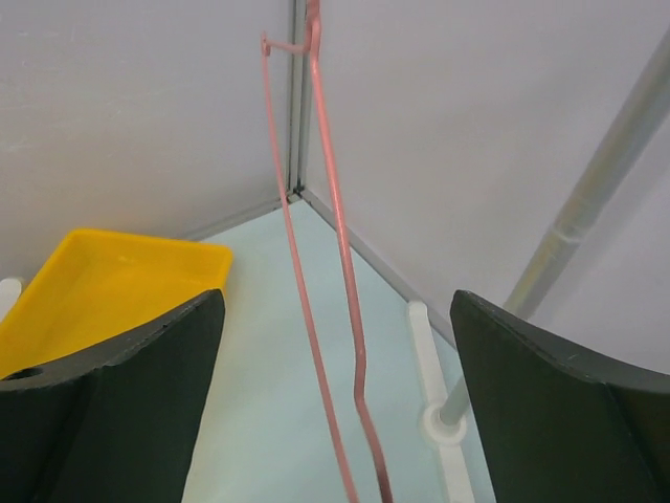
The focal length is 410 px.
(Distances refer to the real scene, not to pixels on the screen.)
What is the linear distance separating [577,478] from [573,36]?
1.334 ft

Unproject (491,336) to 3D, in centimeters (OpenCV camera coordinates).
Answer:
(4.2, 2.3, 11.2)

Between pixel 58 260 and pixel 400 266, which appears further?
pixel 400 266

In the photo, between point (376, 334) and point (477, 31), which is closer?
point (477, 31)

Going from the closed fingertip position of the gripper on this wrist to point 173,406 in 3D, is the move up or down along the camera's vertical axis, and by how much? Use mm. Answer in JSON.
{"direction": "down", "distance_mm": 23}

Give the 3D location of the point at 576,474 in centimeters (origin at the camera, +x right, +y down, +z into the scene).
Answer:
(4.2, 3.9, 7.3)

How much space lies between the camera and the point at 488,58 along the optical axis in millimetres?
431

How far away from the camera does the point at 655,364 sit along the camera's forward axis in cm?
41.5

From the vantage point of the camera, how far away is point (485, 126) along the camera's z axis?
466 millimetres

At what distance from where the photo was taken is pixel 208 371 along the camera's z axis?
0.133 metres

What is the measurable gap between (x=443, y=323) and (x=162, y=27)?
1.886 ft

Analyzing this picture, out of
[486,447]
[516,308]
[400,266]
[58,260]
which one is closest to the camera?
[486,447]

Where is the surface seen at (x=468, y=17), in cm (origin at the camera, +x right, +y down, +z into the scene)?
(13.7, -25.2, 43.1)

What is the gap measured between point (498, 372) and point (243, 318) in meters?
0.542

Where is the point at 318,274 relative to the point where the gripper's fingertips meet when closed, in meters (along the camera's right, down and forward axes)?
(-0.034, 0.016, 0.541)

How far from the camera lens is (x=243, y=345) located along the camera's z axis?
0.581 metres

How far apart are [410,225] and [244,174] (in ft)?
1.091

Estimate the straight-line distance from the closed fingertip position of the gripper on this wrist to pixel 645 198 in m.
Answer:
0.360

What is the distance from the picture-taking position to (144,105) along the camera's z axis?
0.570 meters

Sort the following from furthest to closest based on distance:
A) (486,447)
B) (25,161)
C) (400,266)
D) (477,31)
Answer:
(400,266), (25,161), (477,31), (486,447)

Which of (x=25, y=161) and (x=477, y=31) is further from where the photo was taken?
(x=25, y=161)

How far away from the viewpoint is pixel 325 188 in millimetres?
791

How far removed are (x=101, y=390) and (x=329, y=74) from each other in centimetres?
65.6

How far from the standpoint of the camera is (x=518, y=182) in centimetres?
46.0

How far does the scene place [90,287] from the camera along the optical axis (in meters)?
0.613

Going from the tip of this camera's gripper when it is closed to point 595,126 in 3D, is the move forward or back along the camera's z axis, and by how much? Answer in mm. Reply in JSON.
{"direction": "forward", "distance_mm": 227}

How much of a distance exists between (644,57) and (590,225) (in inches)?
7.12
